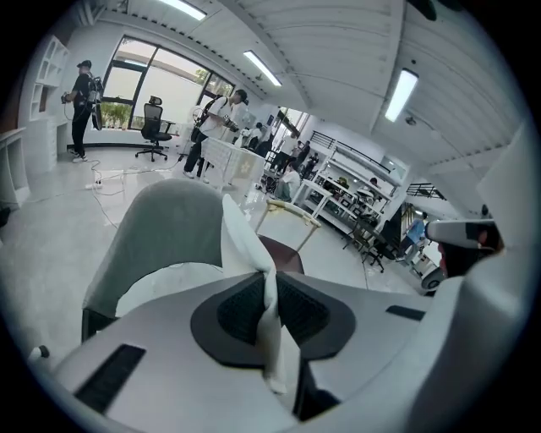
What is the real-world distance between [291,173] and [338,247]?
5.999 ft

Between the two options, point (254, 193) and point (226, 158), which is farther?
point (254, 193)

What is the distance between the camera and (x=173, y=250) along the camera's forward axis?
0.316 meters

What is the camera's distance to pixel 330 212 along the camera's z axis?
136.78 inches

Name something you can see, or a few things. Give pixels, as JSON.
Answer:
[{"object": "white cloth", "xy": [240, 237]}]

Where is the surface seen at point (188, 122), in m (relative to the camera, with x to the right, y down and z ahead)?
(-2.012, -2.269, 2.478)

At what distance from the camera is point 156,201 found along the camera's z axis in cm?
24.9

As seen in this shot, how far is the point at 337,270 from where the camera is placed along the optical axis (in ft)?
5.327

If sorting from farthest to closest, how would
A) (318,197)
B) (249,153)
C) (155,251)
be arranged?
(318,197) > (249,153) > (155,251)

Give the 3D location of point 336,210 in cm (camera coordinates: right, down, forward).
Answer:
(204.8, -7.5, 359.8)

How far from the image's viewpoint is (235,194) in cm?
223.7

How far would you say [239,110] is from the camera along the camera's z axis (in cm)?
314.9

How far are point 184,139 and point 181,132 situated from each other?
0.915 feet

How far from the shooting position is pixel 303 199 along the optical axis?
324.6 centimetres

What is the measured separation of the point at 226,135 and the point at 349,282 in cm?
451.4

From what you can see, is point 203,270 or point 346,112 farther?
point 346,112

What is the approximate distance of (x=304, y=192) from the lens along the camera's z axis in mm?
3200

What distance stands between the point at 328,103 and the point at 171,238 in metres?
4.104
